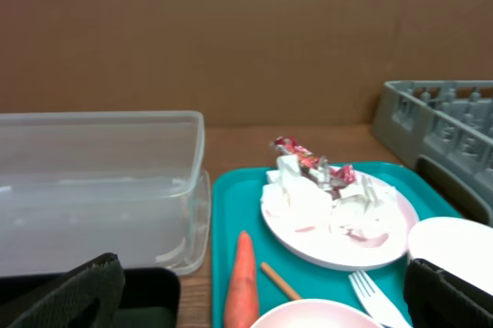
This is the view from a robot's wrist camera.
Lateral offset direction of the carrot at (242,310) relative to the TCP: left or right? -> Left
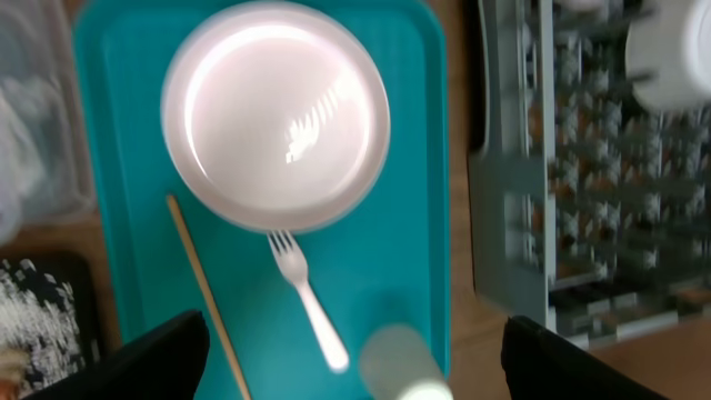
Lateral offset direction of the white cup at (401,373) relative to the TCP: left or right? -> Right
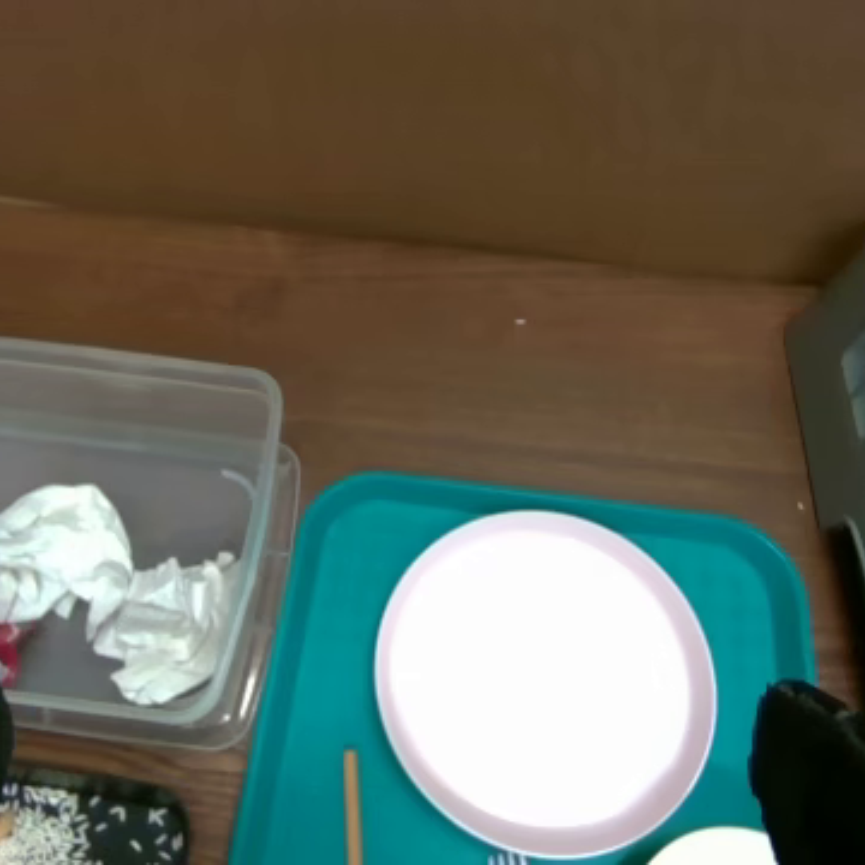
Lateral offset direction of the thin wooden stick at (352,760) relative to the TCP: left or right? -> Left
